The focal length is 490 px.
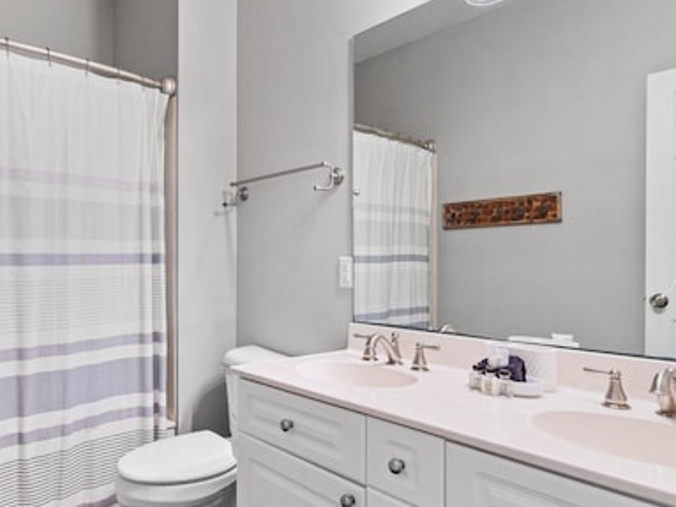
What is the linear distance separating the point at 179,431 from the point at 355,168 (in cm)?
142

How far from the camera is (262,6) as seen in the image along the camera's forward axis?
229 cm

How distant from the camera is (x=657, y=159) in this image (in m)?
1.33

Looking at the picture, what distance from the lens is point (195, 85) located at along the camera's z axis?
2269mm

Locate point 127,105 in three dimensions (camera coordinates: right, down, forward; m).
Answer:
(-0.93, -0.66, 2.06)

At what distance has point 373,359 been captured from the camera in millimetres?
1738

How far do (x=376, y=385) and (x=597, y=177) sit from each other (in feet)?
2.79

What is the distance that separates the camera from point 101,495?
1929 millimetres

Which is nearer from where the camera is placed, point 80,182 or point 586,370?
point 586,370

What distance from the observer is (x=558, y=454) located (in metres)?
0.91

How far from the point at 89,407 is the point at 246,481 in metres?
0.88

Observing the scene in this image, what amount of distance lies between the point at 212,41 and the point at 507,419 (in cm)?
208

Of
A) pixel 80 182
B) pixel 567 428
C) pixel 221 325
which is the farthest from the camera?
pixel 221 325

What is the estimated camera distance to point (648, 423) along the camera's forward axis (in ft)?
3.75

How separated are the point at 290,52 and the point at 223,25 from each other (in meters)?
0.48

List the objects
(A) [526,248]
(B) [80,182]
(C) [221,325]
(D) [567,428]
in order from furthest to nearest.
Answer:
(C) [221,325]
(B) [80,182]
(A) [526,248]
(D) [567,428]

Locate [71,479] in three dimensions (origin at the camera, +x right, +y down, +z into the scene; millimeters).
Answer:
(-1101, 935, 1840)

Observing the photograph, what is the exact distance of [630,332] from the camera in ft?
4.43

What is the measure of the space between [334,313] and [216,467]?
73 cm

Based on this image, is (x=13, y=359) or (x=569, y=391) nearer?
(x=569, y=391)

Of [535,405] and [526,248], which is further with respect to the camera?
[526,248]

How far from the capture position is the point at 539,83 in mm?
1524

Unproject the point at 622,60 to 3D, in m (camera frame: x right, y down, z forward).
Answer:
(0.68, -0.47, 1.38)
